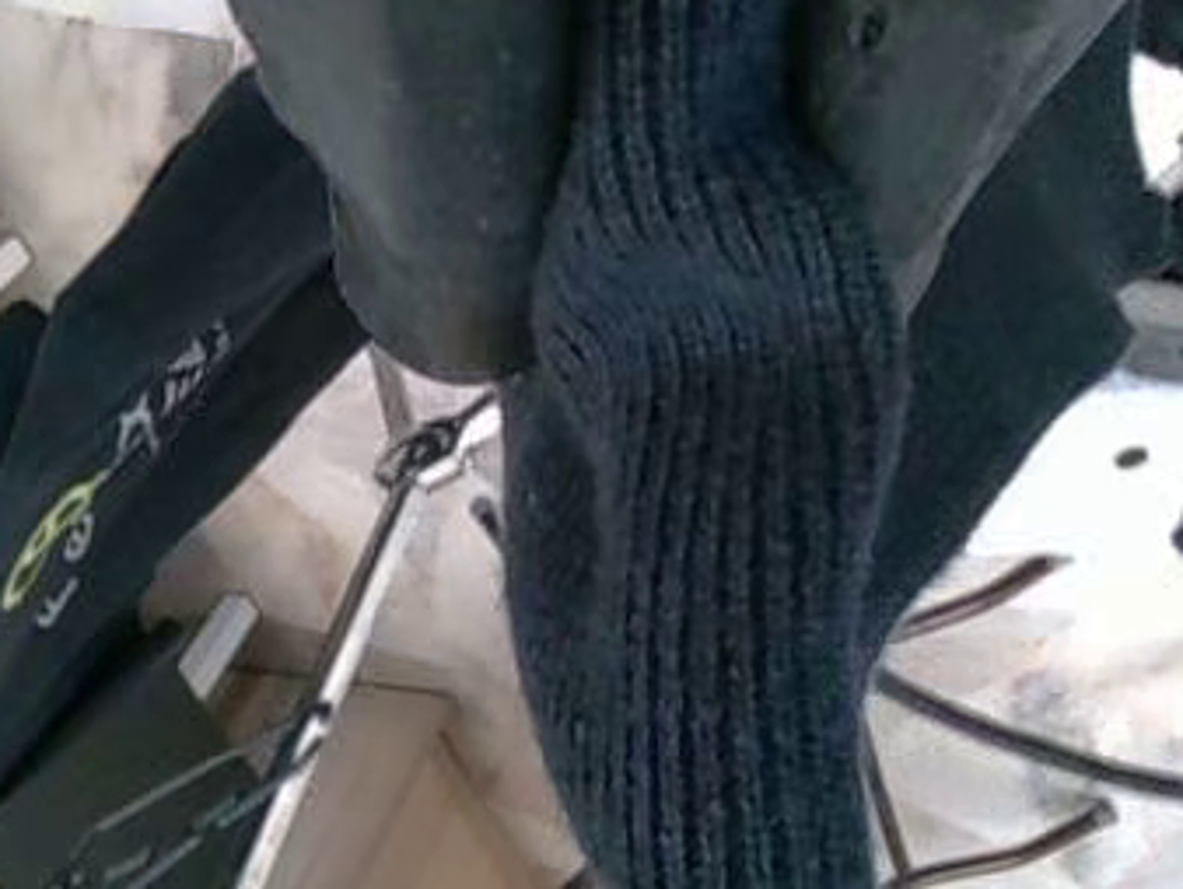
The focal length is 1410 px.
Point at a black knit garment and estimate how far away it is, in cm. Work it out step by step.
Location: (701, 418)
Endpoints: (537, 301), (890, 301)
Span in the image = 890 − 537 = 353 px
Physical span ≈ 1.7 cm
Depth = focal length × physical span / span in the image = 1410 × 1.7 / 353 = 6.8 cm
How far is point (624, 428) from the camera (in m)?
0.065
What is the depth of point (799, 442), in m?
0.063
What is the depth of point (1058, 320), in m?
0.157
